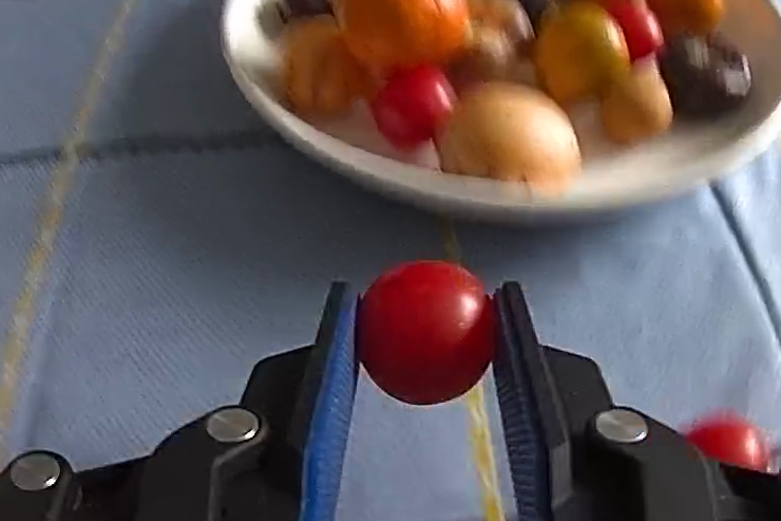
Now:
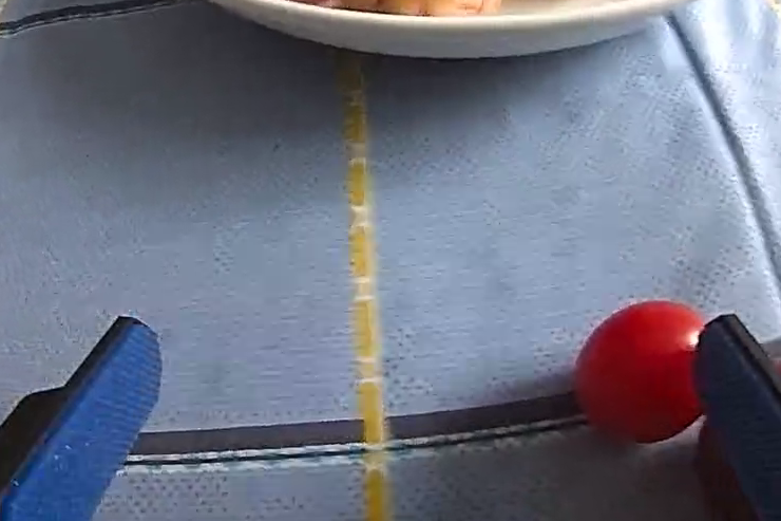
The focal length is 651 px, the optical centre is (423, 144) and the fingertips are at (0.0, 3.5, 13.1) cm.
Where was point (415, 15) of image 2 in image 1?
[515, 187]
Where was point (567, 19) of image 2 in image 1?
[635, 185]
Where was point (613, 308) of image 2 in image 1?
[679, 422]
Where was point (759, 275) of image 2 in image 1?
out of view
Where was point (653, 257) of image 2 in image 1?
[703, 379]
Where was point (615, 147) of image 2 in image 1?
[668, 290]
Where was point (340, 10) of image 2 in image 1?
[440, 172]
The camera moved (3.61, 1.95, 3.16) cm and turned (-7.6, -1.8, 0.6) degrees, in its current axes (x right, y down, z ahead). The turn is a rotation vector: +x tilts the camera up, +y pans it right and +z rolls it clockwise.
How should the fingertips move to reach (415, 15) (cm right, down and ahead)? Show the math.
Same point in image 1: (515, 187)
Lens distortion: small
Corrected for the turn = (515, 187) rotated by (7.6, 1.8, -0.6) degrees = (536, 99)
Parallax in x = 536 - 415 = 121 px
Pixels from centre = 536 - 423 = 113 px
Depth = (focal length * move right - pixels from centre * move ahead) / parallax = (651 * 3.61 - 113 * 3.16) / 121 = (2350.11 - 357.08) / 121 = 1993.03 / 121 = 16.5 cm
Right of the camera = (x - centre x) * depth / focal length = (415 - 423) * 16.5 / 651 = -0.2 cm
Down from the camera = (y - centre y) * depth / focal length = (15 - 144) * 16.5 / 651 = -3.3 cm
From the fingertips = (right, down, depth) - fingertips = (-0.2, -3.3, 16.5) - (0.0, 3.5, 13.1) = (-0.2, -6.8, 3.4) cm
Is that point where the fingertips would close? no
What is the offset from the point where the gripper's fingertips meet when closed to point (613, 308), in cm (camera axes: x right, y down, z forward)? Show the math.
Same point in image 1: (679, 422)
Lens distortion: too large to triangulate
Depth ~ 14.8 cm
Right of the camera ~ 4.6 cm
Down from the camera ~ 3.9 cm
From the fingertips = (right, down, depth) - fingertips = (4.6, 3.9, 14.8) - (0.0, 3.5, 13.1) = (4.6, 0.4, 1.7) cm
Is that point where the fingertips would close? no
